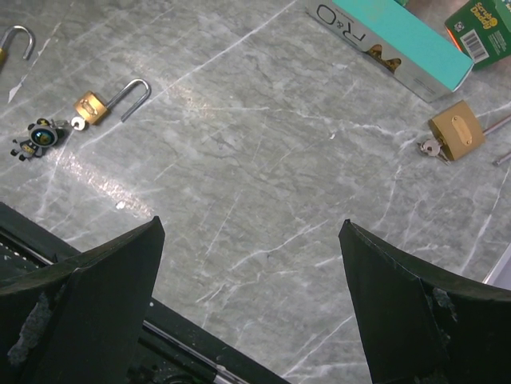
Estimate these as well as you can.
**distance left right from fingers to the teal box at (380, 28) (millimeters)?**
Right: 128 mm.

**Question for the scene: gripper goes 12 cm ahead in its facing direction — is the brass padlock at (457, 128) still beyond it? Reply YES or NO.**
YES.

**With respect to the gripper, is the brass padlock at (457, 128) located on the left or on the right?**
Right.

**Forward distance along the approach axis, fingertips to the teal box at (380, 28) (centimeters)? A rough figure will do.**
Approx. 26 cm.

